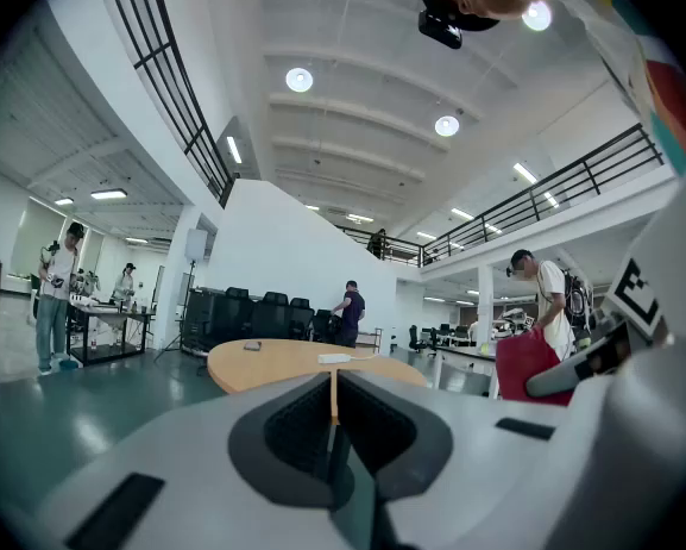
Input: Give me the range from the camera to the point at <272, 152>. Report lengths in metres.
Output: Approximately 5.31 metres.
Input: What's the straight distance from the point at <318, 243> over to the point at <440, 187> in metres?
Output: Approximately 5.25 metres.
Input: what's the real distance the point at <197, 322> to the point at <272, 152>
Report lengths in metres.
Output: Approximately 5.82 metres.
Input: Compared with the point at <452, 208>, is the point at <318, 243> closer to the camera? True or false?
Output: True.
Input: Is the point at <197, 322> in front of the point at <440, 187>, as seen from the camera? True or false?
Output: True.
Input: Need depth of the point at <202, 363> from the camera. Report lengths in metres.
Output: Approximately 1.96 metres.
